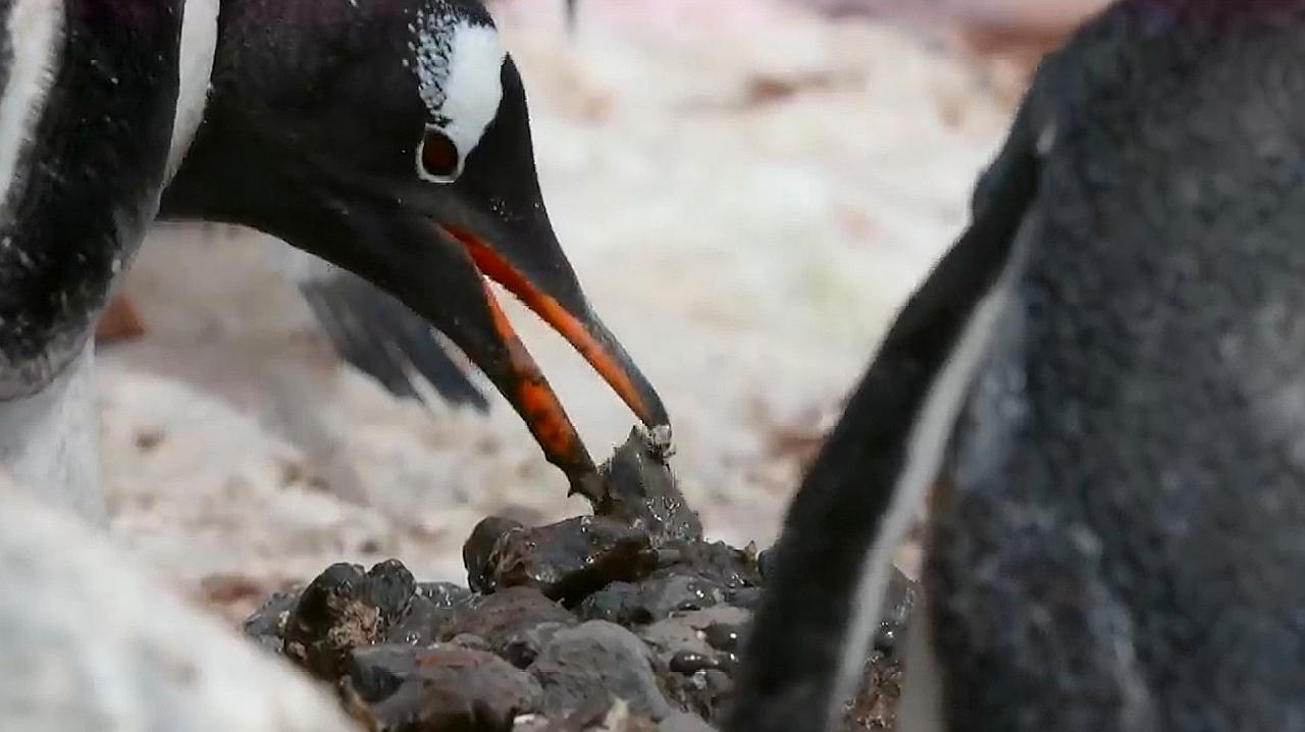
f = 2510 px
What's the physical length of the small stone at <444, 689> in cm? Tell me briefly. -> Around 4.4cm, longest side.
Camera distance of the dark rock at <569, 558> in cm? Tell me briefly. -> 67.7cm.
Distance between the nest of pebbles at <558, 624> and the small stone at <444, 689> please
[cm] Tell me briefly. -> My estimate is 6.6cm.
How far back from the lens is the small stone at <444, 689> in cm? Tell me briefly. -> Close to 57.8cm.
